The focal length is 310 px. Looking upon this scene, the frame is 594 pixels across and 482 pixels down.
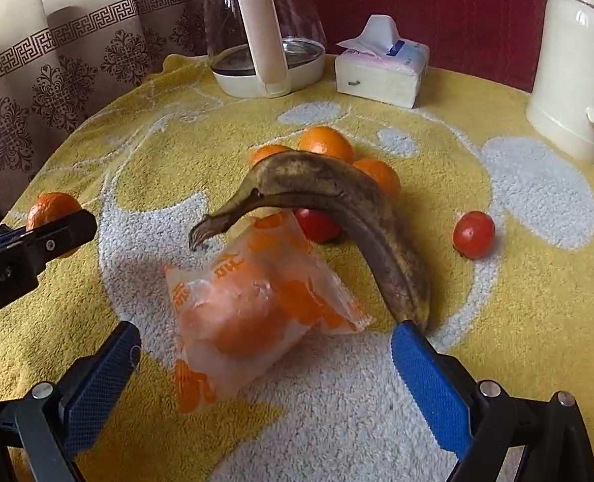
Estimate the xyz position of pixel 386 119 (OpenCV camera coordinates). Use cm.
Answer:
(9.2, -12.0, 28.7)

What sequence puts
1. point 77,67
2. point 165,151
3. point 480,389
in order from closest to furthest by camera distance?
point 480,389 → point 165,151 → point 77,67

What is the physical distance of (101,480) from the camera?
9.6 centimetres

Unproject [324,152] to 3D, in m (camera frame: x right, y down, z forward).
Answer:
(0.020, -0.061, 0.209)

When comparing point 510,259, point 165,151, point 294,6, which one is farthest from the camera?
point 294,6

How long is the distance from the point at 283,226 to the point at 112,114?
345 mm

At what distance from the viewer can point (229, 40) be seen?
1.021 ft

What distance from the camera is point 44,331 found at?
0.153 m

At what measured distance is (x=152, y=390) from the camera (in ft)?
0.439

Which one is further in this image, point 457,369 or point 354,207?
point 354,207

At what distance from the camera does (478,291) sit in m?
0.160

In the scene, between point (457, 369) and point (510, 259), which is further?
point (510, 259)

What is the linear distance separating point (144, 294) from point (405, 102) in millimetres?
309

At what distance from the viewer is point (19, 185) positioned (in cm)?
36.6

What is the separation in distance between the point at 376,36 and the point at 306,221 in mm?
304

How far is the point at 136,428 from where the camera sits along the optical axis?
0.119 metres

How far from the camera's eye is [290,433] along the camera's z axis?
0.121 m

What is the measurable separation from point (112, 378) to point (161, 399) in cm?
6.3

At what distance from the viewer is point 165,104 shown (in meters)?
0.365

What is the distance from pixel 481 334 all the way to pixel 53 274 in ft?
0.952

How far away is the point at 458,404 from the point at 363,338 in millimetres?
85

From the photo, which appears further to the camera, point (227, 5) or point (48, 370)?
point (227, 5)

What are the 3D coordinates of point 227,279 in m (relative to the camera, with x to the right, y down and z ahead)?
(-0.028, 0.015, 0.122)
